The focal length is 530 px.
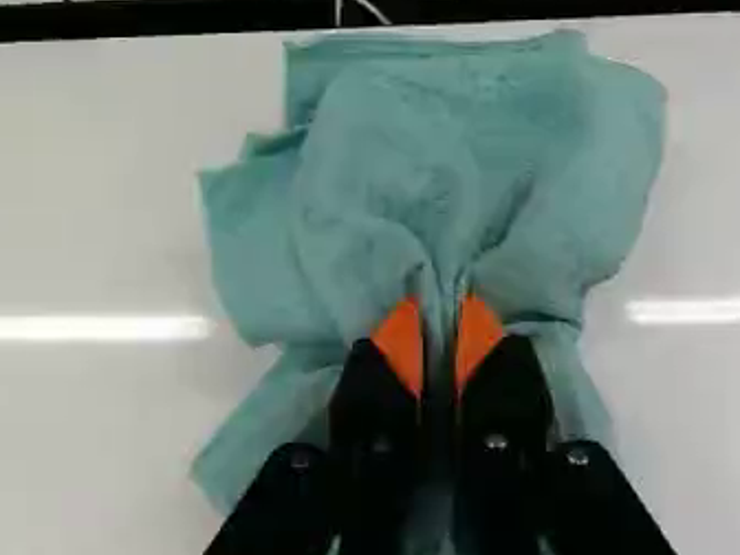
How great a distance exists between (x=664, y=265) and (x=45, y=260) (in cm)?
27.1

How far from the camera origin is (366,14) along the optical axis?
308mm

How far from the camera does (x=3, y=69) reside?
30.7 centimetres

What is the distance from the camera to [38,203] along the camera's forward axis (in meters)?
0.26

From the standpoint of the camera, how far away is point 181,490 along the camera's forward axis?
7.93 inches

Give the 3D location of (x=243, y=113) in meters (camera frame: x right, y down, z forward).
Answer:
(-0.065, -0.085, 0.276)

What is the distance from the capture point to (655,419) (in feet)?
0.63

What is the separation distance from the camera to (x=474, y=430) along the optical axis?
0.423 feet

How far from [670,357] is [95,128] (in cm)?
29.1

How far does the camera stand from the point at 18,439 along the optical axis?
21.6 centimetres

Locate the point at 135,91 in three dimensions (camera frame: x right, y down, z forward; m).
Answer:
(-0.124, -0.100, 0.290)

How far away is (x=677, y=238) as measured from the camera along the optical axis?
22.1 cm

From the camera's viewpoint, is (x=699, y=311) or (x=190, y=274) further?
(x=190, y=274)

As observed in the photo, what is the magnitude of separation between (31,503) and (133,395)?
1.80 inches

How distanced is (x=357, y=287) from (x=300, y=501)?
0.261 feet

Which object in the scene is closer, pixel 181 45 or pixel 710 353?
pixel 710 353

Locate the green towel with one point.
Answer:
[470,161]

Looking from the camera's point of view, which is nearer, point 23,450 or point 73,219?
point 23,450
